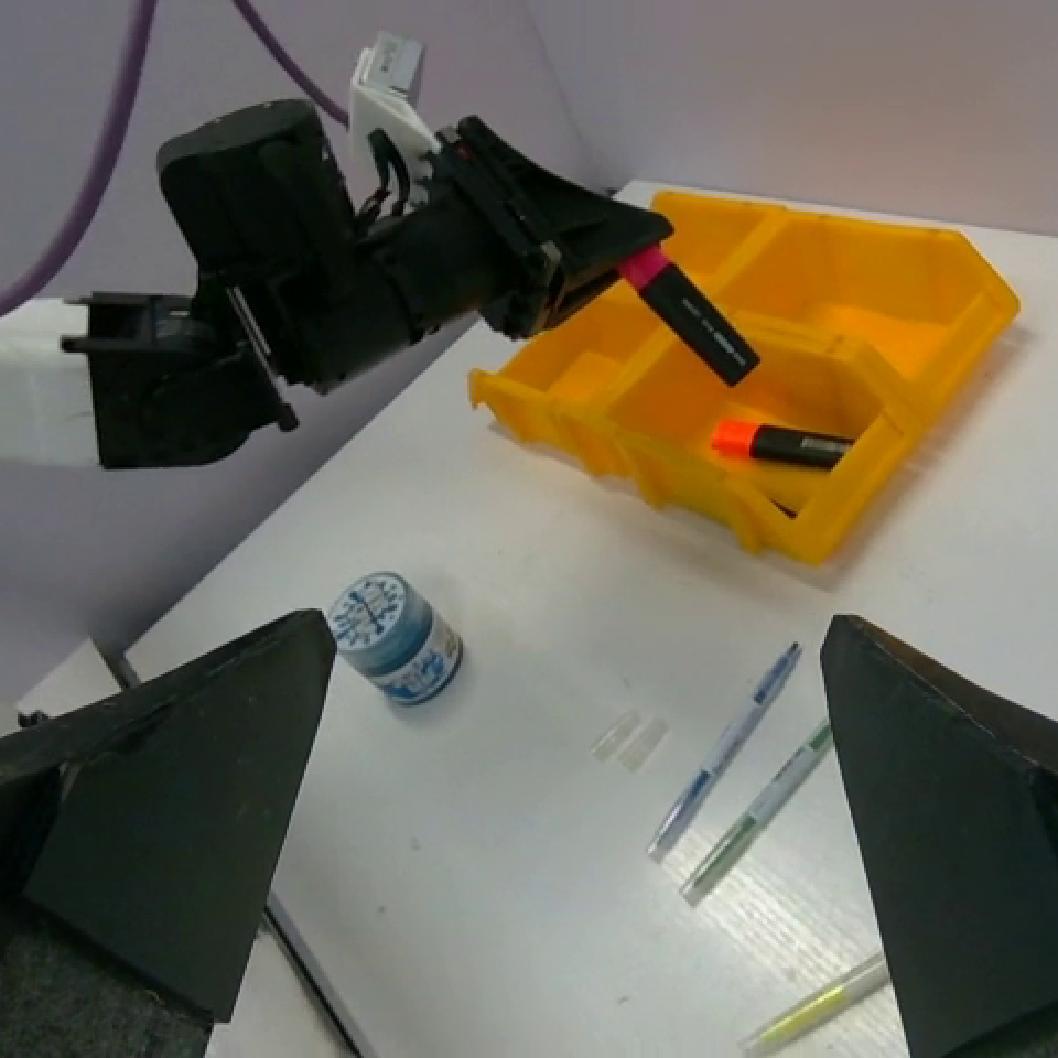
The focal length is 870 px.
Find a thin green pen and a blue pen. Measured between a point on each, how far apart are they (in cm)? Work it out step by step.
Thin green pen: at (726, 854), depth ≈ 44.4 cm
Blue pen: at (677, 821), depth ≈ 46.5 cm
Offset across the image ≈ 2.5 cm
Depth offset = 46.5 − 44.4 = 2.1 cm
Total distance = √(offset across the image² + depth offset²) = √(2.5² + 2.1²) = 3.3 cm
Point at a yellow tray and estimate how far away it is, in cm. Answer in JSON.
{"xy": [867, 318], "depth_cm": 65.7}
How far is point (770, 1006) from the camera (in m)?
0.393
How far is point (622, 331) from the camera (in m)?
0.700
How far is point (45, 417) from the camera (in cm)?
35.2
